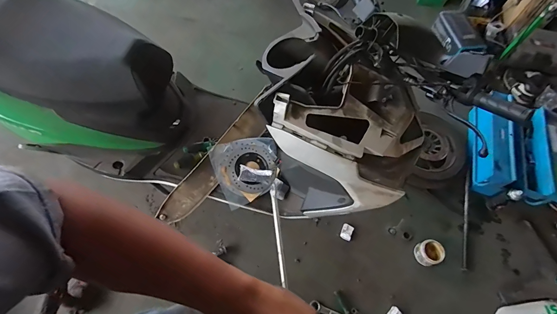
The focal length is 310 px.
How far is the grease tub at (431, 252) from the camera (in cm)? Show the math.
Endpoints: (413, 252), (445, 252)
Actual span ~ 14.8 cm
Span in the image = 445 - 413 = 32 px
Distance = focal length * actual span / span in the image = 310 * 14.8 / 32 = 143.4 cm
